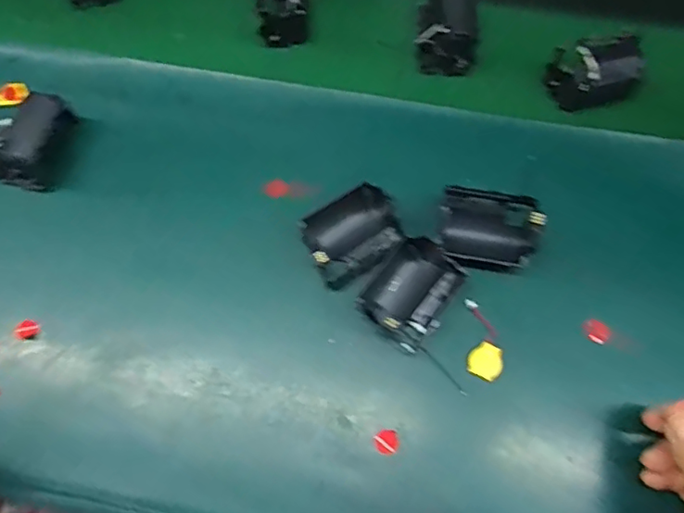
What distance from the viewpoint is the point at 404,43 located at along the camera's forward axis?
505 millimetres

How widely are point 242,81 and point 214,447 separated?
0.295 meters

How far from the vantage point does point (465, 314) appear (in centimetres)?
40.6

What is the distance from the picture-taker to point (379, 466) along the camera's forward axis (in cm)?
37.1

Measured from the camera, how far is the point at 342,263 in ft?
1.375

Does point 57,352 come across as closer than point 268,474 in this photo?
No

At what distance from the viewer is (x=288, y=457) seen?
37.6cm

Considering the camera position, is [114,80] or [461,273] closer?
[461,273]

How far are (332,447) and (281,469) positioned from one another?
3.7 cm

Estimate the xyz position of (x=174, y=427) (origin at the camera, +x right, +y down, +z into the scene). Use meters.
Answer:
(-0.117, 0.119, 0.389)

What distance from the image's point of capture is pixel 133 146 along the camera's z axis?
0.467 m

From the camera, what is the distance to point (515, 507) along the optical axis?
14.34 inches

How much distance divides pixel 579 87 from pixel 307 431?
0.349 metres

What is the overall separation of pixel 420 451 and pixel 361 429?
0.042 meters

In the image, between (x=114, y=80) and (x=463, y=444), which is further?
(x=114, y=80)

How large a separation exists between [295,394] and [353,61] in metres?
0.297

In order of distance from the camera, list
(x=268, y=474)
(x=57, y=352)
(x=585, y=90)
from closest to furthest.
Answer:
1. (x=268, y=474)
2. (x=57, y=352)
3. (x=585, y=90)

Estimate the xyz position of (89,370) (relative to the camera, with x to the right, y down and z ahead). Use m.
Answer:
(-0.184, 0.083, 0.405)

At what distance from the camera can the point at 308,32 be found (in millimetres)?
511

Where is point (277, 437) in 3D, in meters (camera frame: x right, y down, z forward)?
(-0.044, 0.125, 0.383)

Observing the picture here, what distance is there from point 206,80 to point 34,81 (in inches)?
5.95

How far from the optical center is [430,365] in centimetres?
39.0

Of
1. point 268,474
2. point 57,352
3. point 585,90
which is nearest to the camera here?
point 268,474
